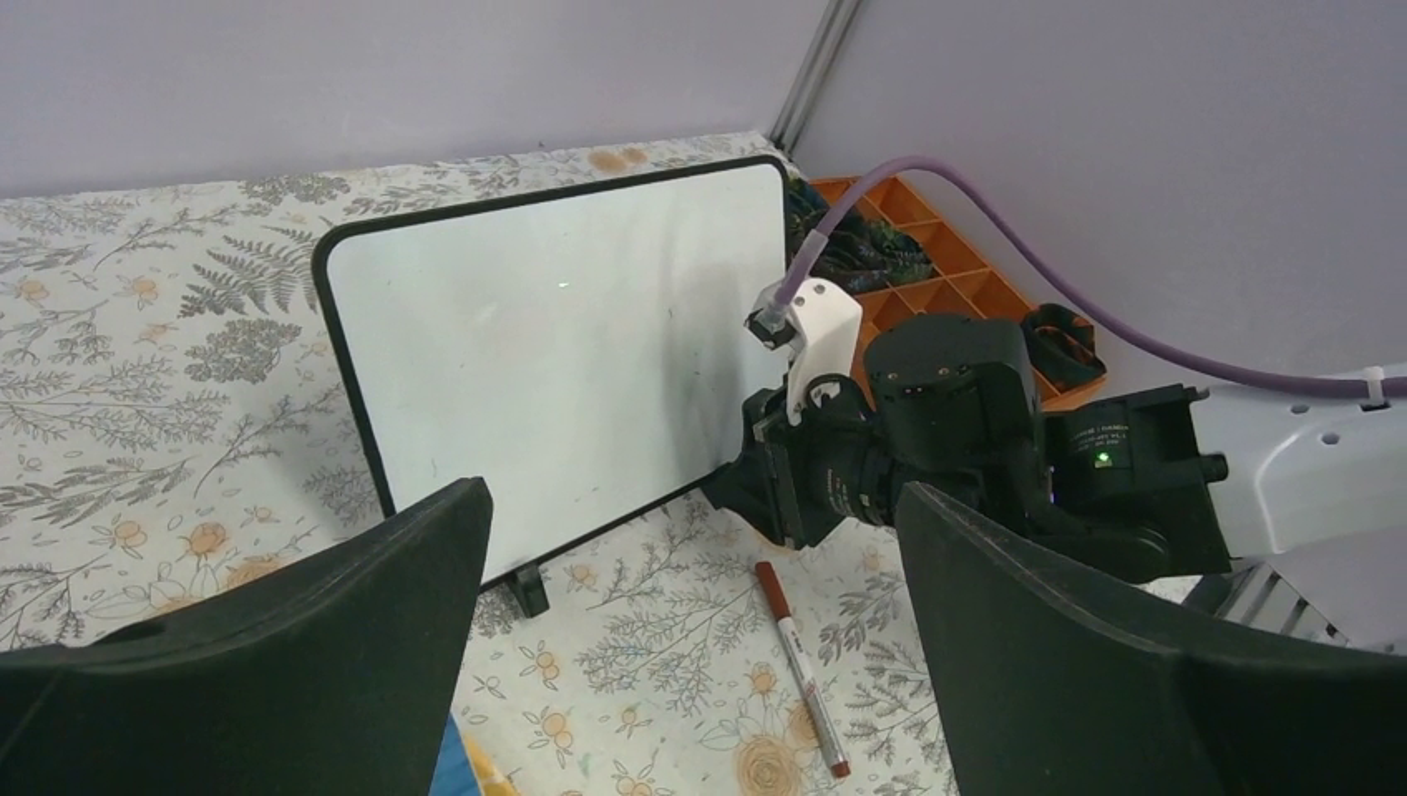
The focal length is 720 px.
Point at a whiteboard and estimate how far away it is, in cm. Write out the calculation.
Location: (555, 364)
Endpoints: (544, 193), (600, 527)
Span in the image = sqrt((600 - 544)^2 + (527 - 193)^2) = 339 px
Actual span ≈ 20.0 cm
Distance = focal length * actual span / span in the image = 720 * 20.0 / 339 = 42.5 cm
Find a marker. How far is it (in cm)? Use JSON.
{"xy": [828, 737], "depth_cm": 43.6}
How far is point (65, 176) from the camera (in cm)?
51.4
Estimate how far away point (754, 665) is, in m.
0.455
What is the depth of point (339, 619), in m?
0.086
